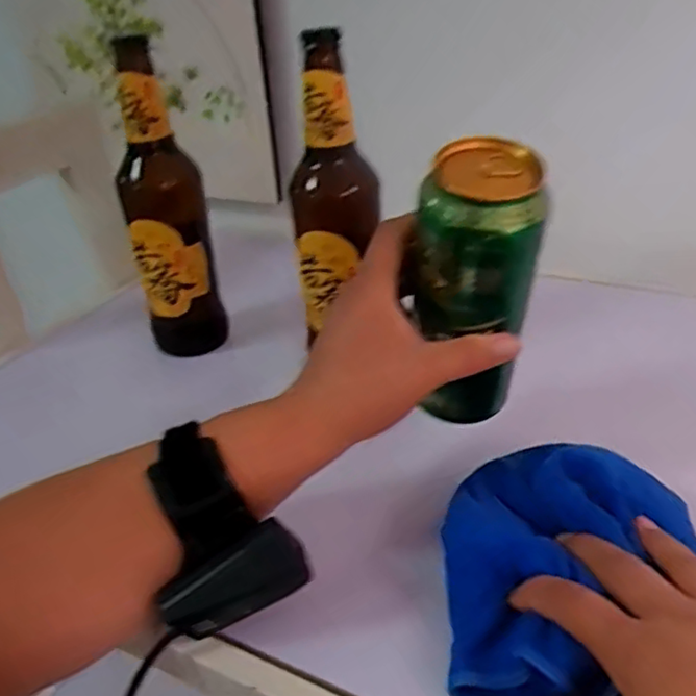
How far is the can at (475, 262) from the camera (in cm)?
37.9
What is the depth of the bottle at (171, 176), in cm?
56.8
